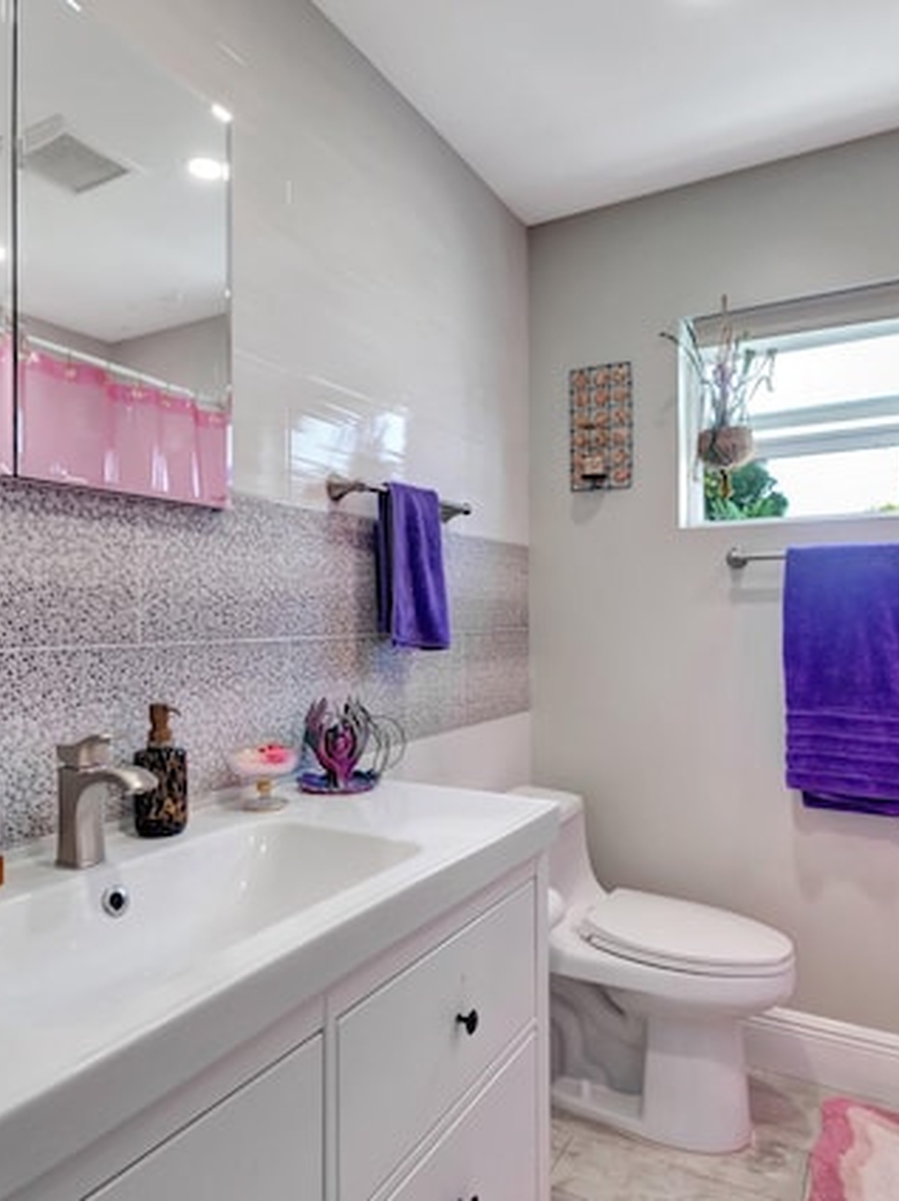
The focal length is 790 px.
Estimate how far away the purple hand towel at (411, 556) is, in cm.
173.0
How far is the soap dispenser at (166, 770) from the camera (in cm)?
116.4
